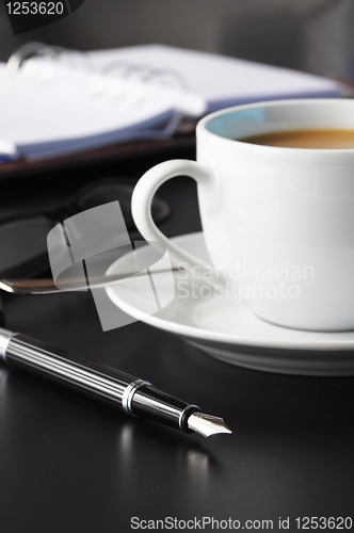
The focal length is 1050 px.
Question: What gripper opening do I need for the pen barrel? Use inches.
Answer: 0.4 inches

Question: Determine whether the cup handle is wider than 0.7 inches.
A. Yes
B. No
Answer: A. Yes

Question: Could you tell me the width of the pen nib? Use inches.
Answer: 0.3 inches

Question: whats closer to the camera the pen nib or the cup handle
A. the pen nib
B. the cup handle
Answer: A. the pen nib

